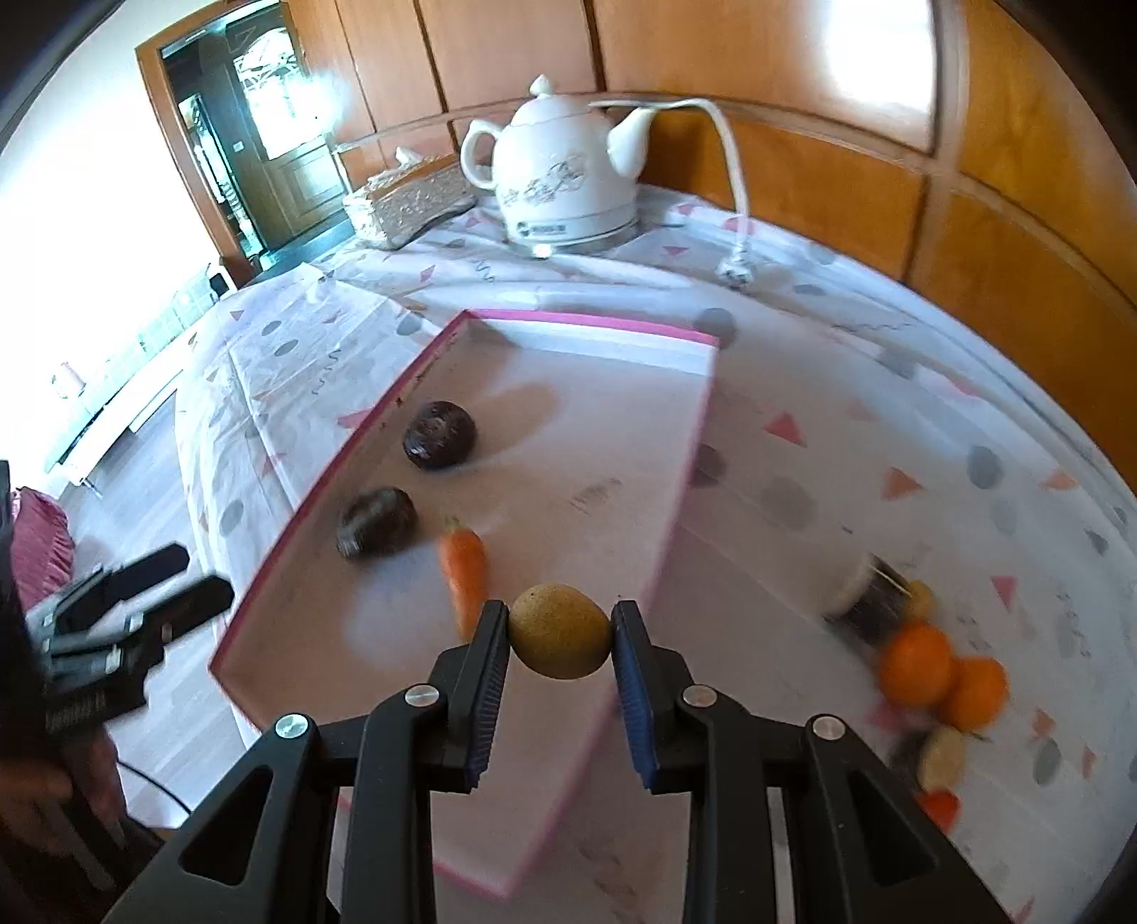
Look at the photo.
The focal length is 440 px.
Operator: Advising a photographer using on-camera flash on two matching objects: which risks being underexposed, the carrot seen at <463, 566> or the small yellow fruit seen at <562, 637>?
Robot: the carrot
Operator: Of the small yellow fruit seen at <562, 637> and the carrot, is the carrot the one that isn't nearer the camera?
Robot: yes
